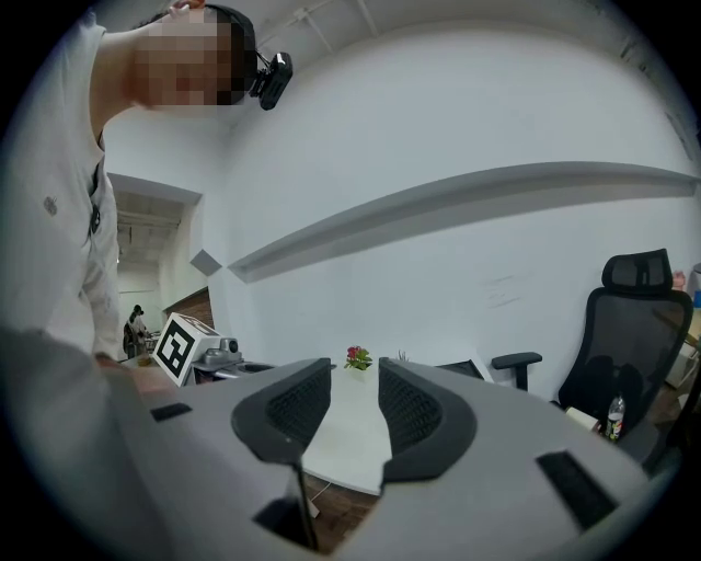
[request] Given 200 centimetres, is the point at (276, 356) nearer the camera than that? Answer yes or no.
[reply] yes
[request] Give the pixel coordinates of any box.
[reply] (464, 369)
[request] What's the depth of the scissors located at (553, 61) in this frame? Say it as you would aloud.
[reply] no scissors in view
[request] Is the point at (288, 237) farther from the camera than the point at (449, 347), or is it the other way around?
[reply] the point at (288, 237)
